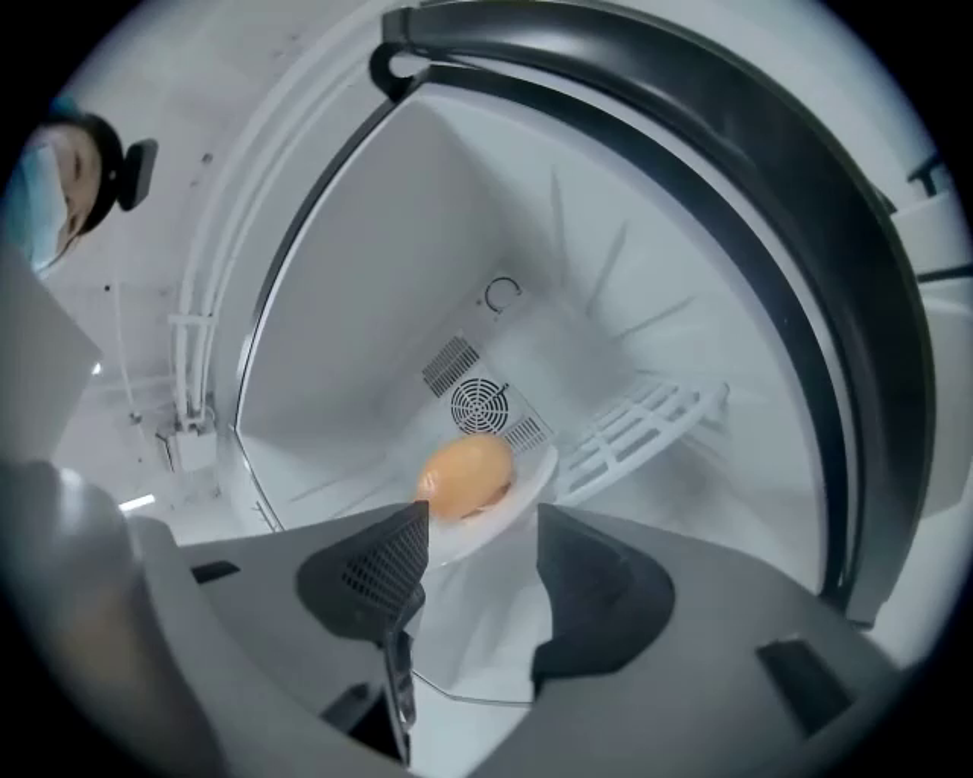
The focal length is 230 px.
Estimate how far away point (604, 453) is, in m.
0.14
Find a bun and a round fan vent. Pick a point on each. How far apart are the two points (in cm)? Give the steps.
Bun: at (469, 474), depth ≈ 17.6 cm
Round fan vent: at (484, 406), depth ≈ 30.5 cm
Difference in the image plane ≈ 4.7 cm
Depth difference = 30.5 − 17.6 = 12.9 cm
Total distance = √(difference in the image plane² + depth difference²) = √(4.7² + 12.9²) = 13.7 cm
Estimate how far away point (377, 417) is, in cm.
37.3
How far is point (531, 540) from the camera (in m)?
0.30
